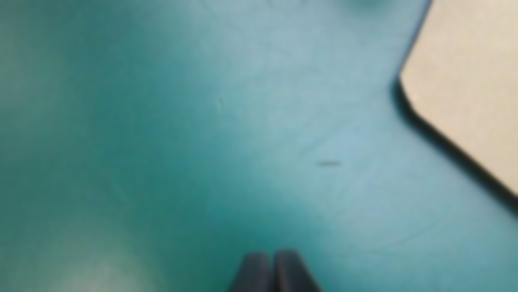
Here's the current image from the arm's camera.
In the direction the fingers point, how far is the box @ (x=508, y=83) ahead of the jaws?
approximately 8.4 cm
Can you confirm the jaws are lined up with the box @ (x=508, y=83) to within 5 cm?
no
